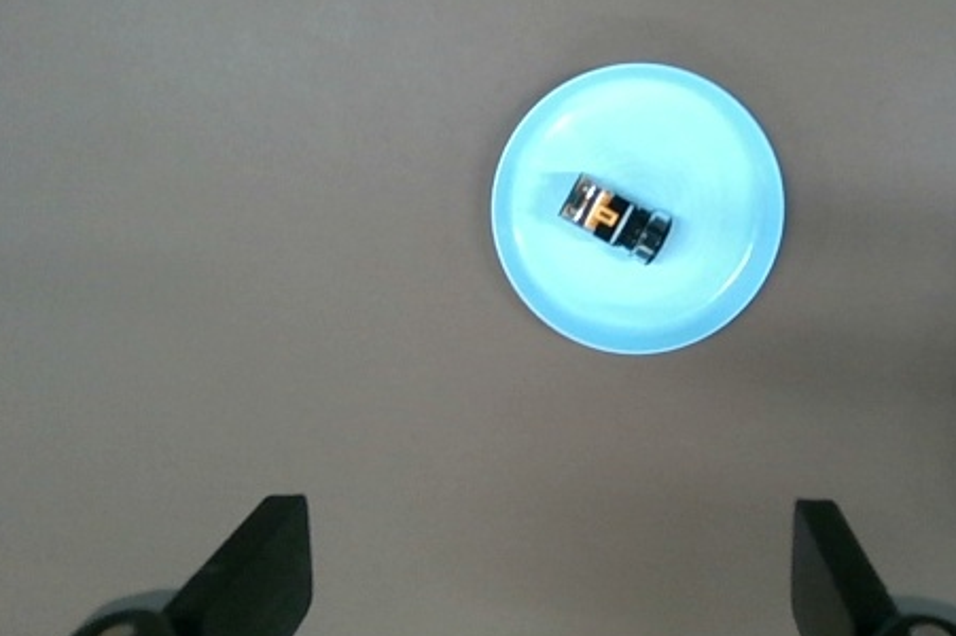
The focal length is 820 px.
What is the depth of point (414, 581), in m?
0.58
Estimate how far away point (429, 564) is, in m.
0.58
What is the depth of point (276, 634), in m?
0.14
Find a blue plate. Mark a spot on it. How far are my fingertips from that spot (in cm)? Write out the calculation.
Where the fingertips would meet: pixel (550, 544), depth ~ 16.4 cm
Blue plate: pixel (653, 130), depth ~ 52.9 cm
Ahead = object depth - fingertip depth = 52.9 - 16.4 = 36.5 cm
Right of the fingertips ~ 4.3 cm
Down from the fingertips ~ -12.9 cm
Straight-line distance = sqrt(ahead**2 + right**2 + down**2) = sqrt(36.5**2 + 4.3**2 + (-12.9)**2) = 39.0 cm
